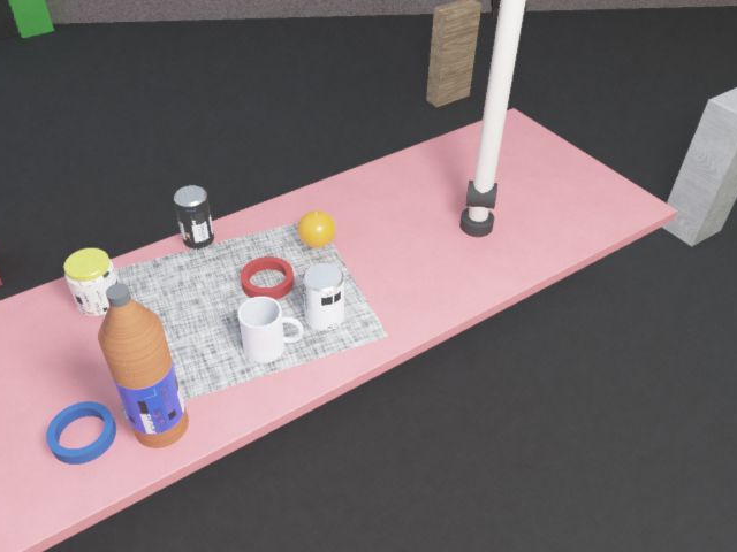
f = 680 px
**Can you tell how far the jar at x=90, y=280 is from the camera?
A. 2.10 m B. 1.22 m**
B. 1.22 m

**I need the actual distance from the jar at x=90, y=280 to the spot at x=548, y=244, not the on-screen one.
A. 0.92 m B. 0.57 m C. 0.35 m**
A. 0.92 m

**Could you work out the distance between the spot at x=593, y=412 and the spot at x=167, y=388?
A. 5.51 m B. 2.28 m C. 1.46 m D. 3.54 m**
C. 1.46 m

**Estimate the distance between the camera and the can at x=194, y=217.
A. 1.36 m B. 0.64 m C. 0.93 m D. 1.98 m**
A. 1.36 m

